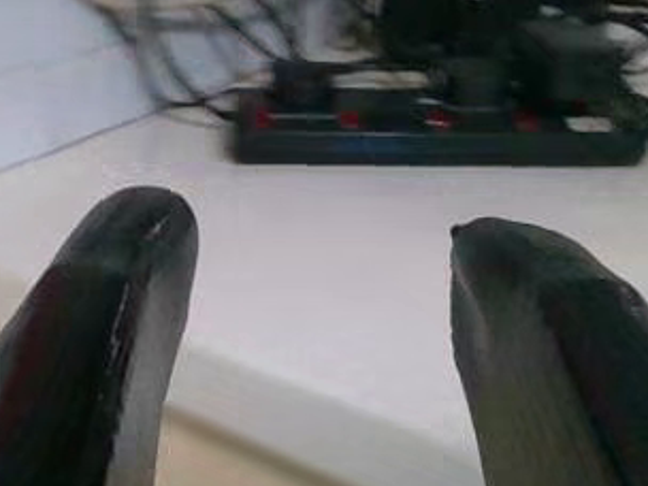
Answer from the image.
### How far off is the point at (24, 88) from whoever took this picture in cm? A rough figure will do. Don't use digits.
forty-eight centimetres

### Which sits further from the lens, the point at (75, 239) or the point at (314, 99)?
the point at (314, 99)

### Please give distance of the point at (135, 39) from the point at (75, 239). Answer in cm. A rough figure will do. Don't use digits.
forty-nine centimetres

